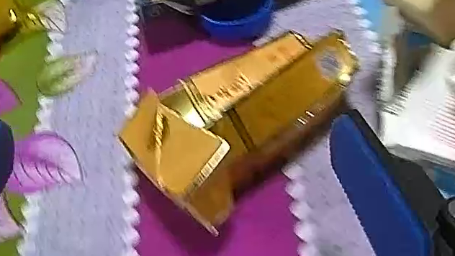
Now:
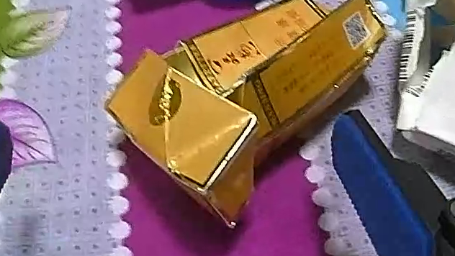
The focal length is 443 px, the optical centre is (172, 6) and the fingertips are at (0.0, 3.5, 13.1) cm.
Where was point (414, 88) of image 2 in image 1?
[392, 107]
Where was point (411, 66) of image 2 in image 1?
[386, 89]
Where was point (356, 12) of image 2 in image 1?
[331, 48]
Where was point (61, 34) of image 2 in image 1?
[89, 75]
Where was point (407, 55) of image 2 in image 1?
[381, 80]
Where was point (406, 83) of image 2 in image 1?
[383, 104]
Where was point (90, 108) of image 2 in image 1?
[109, 137]
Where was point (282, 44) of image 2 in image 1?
[267, 78]
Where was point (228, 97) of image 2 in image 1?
[210, 127]
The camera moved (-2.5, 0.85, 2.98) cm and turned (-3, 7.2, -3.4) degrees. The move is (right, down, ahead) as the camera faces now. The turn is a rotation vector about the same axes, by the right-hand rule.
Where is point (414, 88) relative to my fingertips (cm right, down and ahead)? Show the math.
Match in image 1: (392, 107)
Lens distortion: too large to triangulate
Depth by eye ≈ 13.8 cm
Right of the camera ≈ 8.6 cm
Down from the camera ≈ 2.9 cm
Offset = (right, down, depth) − fingertips = (8.6, 2.9, 13.8) − (0.0, 3.5, 13.1) = (8.6, -0.6, 0.7) cm
Would the fingertips close on that exact spot? no
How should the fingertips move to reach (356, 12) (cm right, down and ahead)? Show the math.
Match in image 1: (331, 48)
Lens distortion: large, but it mostly cancels out here
Corrected for the turn = (331, 48) rotated by (3, -7.2, 3.4) degrees = (268, 31)
Shift in x = 268 − 356 = -88 px
Pixels from centre = 268 − 172 = 96 px
Depth = (focal length × move right − pixels from centre × move ahead) / shift = (443 × (-2.5) − 96 × 2.98) / (-88) = (-1107.5 − 286.08) / (-88) = -1393.58 / (-88) = 15.8 cm
Right of the camera ≈ 7.0 cm
Down from the camera ≈ 0.2 cm
Offset = (right, down, depth) − fingertips = (7.0, 0.2, 15.8) − (0.0, 3.5, 13.1) = (7.0, -3.3, 2.7) cm
Would the fingertips close on that exact spot? no
